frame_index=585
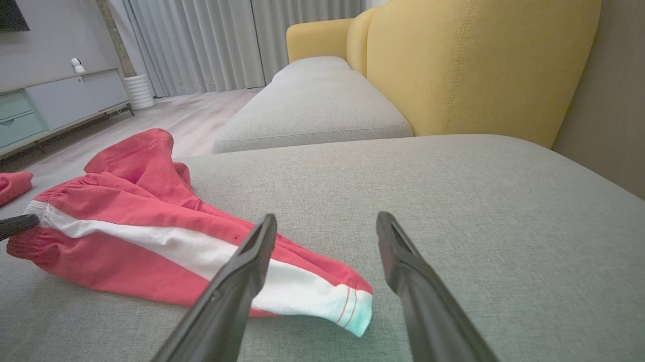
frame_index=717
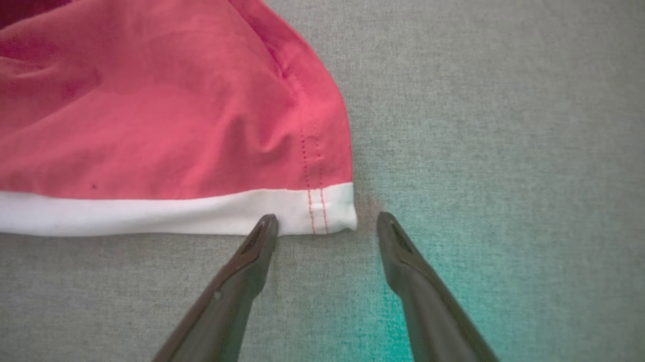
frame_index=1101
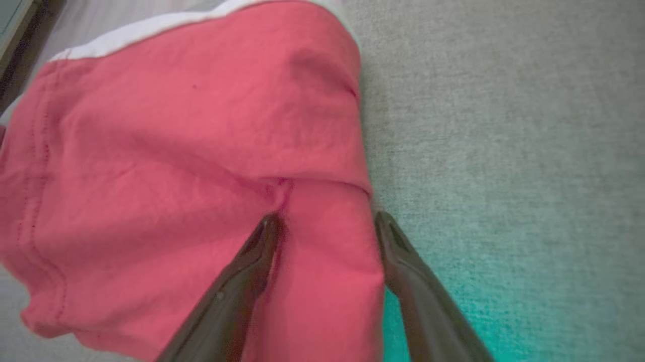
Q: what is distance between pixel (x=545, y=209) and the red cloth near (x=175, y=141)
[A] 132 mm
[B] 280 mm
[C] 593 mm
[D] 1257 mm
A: A
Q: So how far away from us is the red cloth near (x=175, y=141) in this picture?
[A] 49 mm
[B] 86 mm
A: B
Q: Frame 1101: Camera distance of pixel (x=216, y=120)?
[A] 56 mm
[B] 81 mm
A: B
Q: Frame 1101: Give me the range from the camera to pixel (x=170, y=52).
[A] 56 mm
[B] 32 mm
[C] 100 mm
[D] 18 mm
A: C
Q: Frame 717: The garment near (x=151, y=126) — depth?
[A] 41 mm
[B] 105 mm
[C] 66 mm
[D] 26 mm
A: B
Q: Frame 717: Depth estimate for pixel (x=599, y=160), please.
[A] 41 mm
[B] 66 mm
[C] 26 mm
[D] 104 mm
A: D
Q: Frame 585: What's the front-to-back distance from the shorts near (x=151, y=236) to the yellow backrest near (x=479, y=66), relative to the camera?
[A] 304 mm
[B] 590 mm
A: A
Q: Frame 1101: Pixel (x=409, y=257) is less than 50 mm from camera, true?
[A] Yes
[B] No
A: B
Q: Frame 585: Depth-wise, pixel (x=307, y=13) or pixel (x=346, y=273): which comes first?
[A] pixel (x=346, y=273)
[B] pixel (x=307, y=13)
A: A
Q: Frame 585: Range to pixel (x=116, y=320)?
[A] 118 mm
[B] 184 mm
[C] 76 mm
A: B
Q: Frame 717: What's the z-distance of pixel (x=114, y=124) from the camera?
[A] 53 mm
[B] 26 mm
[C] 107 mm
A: C
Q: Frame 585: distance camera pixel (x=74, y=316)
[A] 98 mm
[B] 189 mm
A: B
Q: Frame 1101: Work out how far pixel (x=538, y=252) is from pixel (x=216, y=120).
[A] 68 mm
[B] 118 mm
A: B
